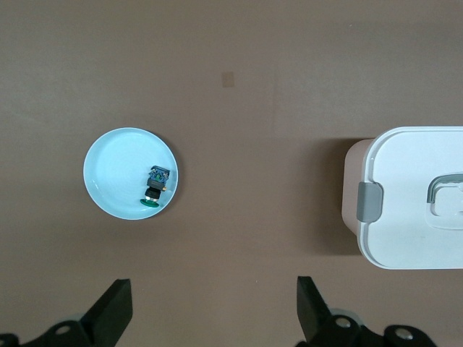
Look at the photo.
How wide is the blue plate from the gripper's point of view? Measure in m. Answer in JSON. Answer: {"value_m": 0.187}
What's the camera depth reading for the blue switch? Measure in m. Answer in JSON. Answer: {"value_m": 0.546}
